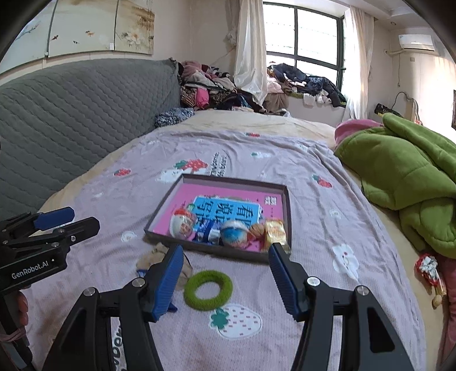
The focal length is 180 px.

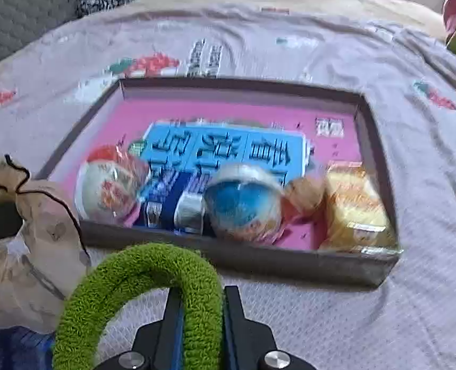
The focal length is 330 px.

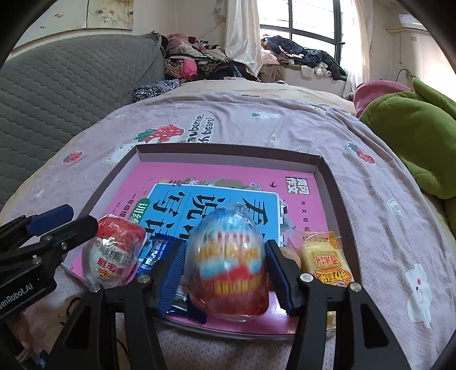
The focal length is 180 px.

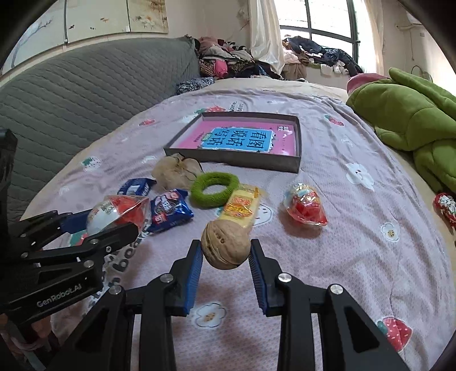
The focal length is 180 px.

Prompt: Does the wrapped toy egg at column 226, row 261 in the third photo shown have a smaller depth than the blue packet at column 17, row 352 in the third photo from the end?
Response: Yep.

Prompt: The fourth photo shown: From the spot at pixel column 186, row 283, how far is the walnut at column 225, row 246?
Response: ~3.7 centimeters.

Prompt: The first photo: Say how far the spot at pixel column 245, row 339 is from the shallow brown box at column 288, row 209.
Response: ~29.2 centimeters.

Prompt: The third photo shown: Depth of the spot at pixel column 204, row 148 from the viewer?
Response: ~25.2 centimeters.

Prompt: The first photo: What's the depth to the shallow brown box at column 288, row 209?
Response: ~39.5 centimeters.

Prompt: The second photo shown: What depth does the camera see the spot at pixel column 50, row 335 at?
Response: ~13.9 centimeters.

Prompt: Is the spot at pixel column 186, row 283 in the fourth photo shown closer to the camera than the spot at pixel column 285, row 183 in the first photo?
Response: Yep.

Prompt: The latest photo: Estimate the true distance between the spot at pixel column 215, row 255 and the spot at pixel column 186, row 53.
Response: ~182.5 centimeters.

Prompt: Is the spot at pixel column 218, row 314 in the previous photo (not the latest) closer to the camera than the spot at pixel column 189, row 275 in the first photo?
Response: Yep.

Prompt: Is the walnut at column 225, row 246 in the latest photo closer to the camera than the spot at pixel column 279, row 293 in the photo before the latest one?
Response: Nope.

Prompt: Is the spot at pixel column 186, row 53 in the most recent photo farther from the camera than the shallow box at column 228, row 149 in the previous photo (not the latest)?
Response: Yep.

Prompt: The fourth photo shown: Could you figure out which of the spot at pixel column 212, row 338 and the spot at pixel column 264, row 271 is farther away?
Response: The spot at pixel column 212, row 338.

